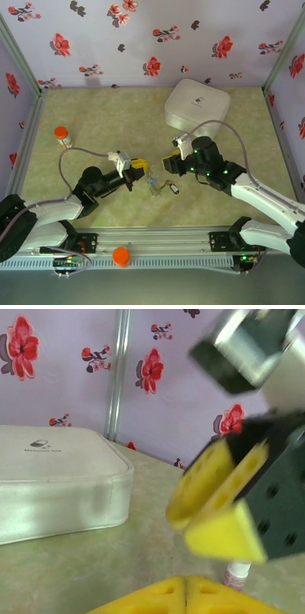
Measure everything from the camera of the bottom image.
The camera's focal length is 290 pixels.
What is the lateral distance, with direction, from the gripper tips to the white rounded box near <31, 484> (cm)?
19.7 centimeters left
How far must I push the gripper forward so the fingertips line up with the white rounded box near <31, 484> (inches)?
approximately 9.4 inches
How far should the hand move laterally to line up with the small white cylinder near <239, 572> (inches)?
2.6 inches right
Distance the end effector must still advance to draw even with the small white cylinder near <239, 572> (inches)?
approximately 7.7 inches
